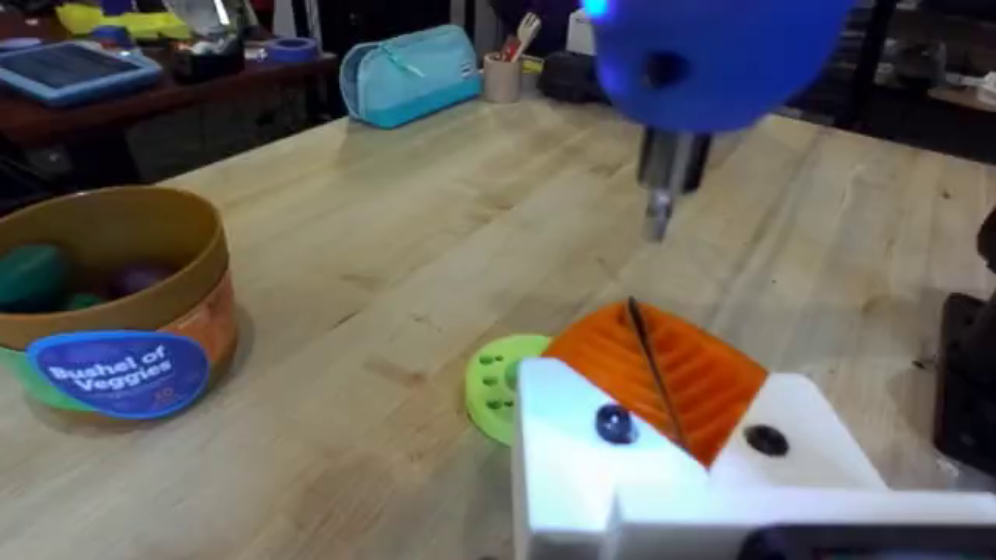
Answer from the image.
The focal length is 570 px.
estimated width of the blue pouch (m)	0.107
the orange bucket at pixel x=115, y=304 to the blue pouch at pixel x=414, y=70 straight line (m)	0.571
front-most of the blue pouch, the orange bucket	orange bucket
